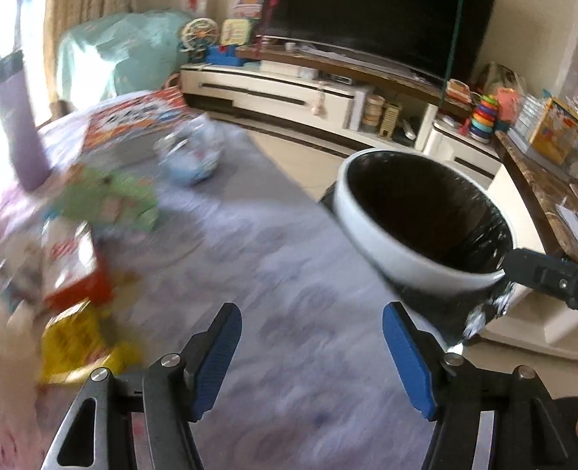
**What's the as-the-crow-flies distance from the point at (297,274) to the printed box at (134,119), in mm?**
318 millimetres

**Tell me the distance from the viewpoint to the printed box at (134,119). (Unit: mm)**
317 millimetres

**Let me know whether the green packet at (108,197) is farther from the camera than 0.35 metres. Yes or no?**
no

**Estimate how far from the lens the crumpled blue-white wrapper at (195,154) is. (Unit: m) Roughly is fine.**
0.25 metres

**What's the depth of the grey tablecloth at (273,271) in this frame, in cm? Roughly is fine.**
20 centimetres

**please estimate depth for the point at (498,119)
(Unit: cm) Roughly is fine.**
88 centimetres

